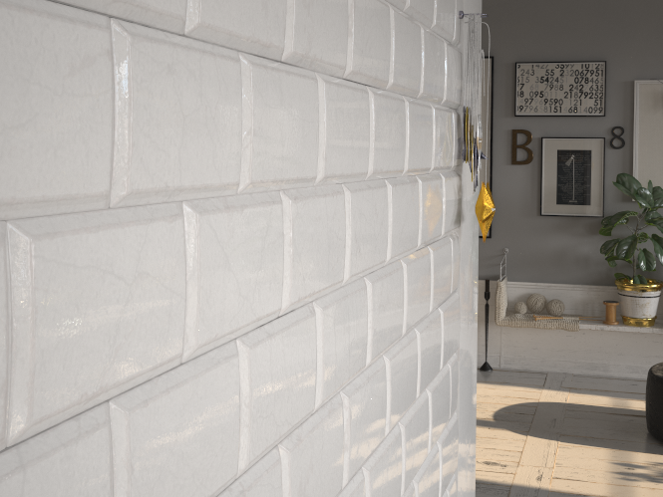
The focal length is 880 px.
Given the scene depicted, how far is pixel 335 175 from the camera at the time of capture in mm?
966

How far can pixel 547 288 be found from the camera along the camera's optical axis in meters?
5.88

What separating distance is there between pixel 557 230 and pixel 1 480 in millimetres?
5628

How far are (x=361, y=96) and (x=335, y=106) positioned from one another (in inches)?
4.1

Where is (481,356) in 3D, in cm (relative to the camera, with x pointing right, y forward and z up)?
(103, 608, -74)

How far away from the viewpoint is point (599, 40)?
5.62 meters

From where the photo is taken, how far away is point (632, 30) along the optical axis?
5.54 m

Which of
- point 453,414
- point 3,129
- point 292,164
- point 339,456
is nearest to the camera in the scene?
point 3,129

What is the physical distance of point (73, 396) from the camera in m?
0.52

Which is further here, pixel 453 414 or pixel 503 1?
pixel 503 1

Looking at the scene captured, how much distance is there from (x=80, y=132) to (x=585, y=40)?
560 centimetres

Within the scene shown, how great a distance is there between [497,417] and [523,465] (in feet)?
2.45

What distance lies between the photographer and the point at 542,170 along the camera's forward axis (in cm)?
580

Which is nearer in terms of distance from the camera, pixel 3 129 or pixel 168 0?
pixel 3 129

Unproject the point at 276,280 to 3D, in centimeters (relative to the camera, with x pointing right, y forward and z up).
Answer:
(-5, 81, -3)

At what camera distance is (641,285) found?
212 inches

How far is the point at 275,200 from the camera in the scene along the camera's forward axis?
2.65 feet

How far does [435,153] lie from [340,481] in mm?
631

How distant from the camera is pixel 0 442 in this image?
0.47 meters

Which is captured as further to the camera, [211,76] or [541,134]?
[541,134]

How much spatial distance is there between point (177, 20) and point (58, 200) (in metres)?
0.18

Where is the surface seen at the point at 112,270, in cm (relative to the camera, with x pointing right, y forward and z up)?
(-13, 55, -1)

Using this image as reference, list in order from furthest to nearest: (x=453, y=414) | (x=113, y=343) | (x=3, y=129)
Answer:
(x=453, y=414), (x=113, y=343), (x=3, y=129)
